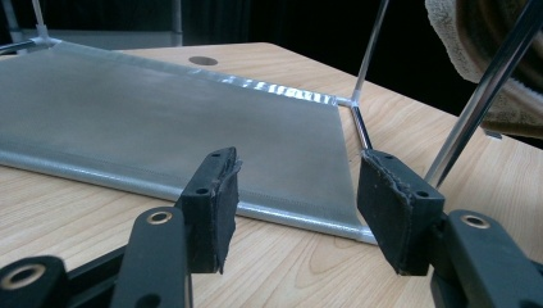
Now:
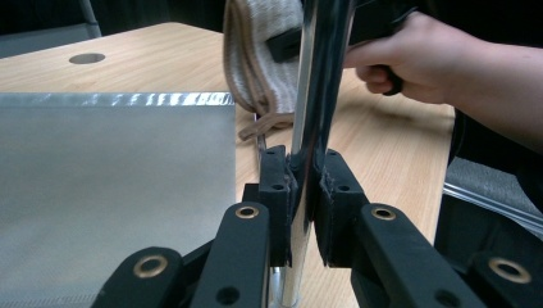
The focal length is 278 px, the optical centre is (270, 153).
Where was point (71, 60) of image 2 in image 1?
[190, 60]
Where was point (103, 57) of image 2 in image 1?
[215, 62]
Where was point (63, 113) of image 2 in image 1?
[194, 103]
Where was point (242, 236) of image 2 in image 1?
on the gripper
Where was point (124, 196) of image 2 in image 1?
[264, 188]
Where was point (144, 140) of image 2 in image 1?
[269, 141]
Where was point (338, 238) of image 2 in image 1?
on the gripper
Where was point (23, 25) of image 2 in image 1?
[121, 25]
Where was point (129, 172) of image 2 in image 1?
[263, 167]
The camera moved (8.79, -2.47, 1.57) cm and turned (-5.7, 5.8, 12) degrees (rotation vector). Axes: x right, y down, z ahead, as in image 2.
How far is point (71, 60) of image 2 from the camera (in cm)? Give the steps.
Same point in image 1: (190, 60)
Lens distortion: small
With the camera's turn undone = (190, 60) rotated by (5.7, -5.8, -12) degrees = (133, 47)
Disparity in x = 133 - 71 = 62 px
Pixels from centre = 133 - 270 = -137 px
Depth = (focal length × move right - pixels from centre × move ahead) / disparity = (278 × 8.79 - (-137) × 1.57) / 62 = (2443.62 - (-215.09)) / 62 = 2658.71 / 62 = 42.9 cm
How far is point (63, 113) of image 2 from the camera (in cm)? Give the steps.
Same point in image 1: (194, 103)
Lens distortion: small
With the camera's turn undone = (194, 103) rotated by (5.7, -5.8, -12) degrees = (149, 93)
Disparity in x = 149 - 63 = 86 px
Pixels from centre = 149 - 270 = -121 px
Depth = (focal length × move right - pixels from centre × move ahead) / disparity = (278 × 8.79 - (-121) × 1.57) / 86 = (2443.62 - (-189.97)) / 86 = 2633.59 / 86 = 30.6 cm
